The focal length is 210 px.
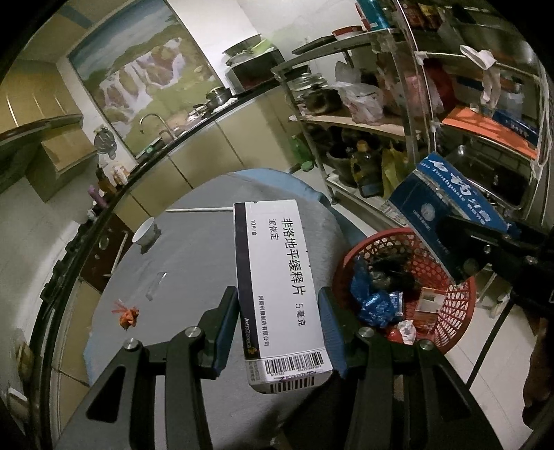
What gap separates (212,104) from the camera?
1.52m

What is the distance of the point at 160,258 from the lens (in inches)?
22.28

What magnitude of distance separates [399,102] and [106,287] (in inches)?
46.99

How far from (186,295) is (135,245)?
560 millimetres

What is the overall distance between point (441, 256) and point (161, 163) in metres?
1.67

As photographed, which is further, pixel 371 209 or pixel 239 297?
pixel 371 209

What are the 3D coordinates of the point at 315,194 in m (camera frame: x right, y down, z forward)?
(0.077, -0.088, 0.421)

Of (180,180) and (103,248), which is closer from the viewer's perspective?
(103,248)

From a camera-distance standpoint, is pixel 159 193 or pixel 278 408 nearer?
pixel 278 408

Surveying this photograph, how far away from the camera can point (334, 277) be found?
0.32m

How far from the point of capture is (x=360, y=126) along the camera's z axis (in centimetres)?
60.6

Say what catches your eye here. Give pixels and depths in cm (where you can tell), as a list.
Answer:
- red basket (453,311): 24.8 cm
- round grey table (194,262): 46.6 cm
- metal shelf rack (415,114): 40.3 cm
- clear wrapper (156,285)
- white medicine box (277,280): 12.0 cm
- orange scrap (127,313): 41.6 cm

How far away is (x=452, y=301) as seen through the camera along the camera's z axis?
0.855 ft

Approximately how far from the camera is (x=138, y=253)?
2.245ft

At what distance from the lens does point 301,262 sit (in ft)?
0.42

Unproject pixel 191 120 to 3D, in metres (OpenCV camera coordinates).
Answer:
(-0.726, -0.994, 1.507)

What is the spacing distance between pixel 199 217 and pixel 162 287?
24.2 cm

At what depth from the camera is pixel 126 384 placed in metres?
0.04
